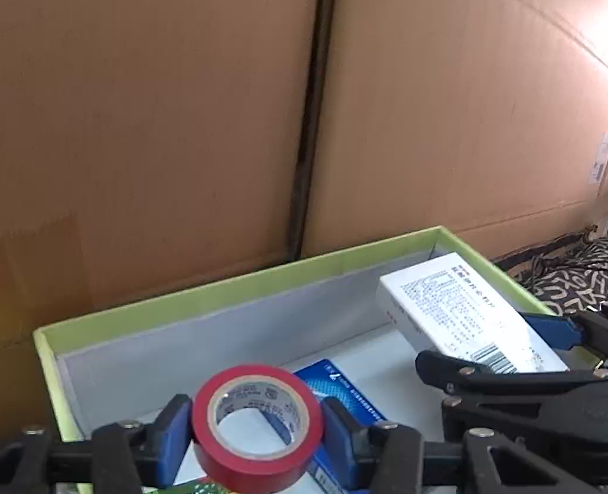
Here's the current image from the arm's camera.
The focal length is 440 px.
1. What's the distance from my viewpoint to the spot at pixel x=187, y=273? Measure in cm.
23.3 cm
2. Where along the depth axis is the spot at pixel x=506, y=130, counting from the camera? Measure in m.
0.359 m
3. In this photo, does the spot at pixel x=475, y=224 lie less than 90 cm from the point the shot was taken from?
Yep
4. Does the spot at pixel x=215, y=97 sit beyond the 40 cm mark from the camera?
Nope
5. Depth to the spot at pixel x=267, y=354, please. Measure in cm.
27.1 cm
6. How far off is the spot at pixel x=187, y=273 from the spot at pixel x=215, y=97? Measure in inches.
3.7 in
